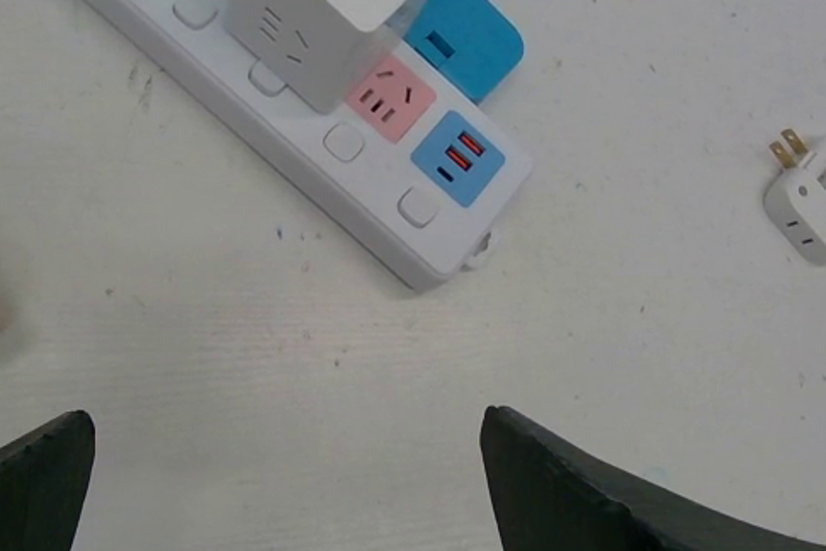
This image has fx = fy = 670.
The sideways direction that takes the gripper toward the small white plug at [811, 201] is right.
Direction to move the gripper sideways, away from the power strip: left.
